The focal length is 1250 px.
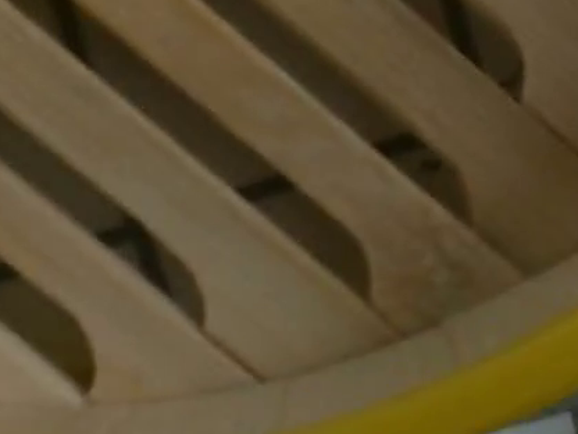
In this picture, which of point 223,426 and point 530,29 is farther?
point 530,29

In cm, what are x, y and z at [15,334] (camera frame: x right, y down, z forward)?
(-3.1, 1.4, 14.6)

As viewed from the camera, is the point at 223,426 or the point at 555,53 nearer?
the point at 223,426

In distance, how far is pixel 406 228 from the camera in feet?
0.461

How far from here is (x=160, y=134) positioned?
0.462 feet

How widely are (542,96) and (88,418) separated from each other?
2.40 inches

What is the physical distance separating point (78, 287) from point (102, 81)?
23mm

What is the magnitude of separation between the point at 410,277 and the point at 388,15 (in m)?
0.029

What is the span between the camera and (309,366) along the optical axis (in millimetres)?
139

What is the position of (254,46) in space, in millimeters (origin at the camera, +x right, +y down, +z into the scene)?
(-4, -19, 141)

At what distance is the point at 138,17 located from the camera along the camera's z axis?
140mm

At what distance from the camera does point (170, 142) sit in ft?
0.461

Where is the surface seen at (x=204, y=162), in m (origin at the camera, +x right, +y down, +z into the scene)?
(-0.010, -0.006, 0.147)

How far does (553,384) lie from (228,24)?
0.063m

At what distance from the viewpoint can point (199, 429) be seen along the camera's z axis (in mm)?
115

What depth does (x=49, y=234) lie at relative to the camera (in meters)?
0.140

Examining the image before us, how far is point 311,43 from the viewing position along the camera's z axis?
0.142 meters

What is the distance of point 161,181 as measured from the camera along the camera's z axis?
14.0cm

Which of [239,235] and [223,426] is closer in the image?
[223,426]

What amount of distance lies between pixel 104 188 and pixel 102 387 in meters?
0.022
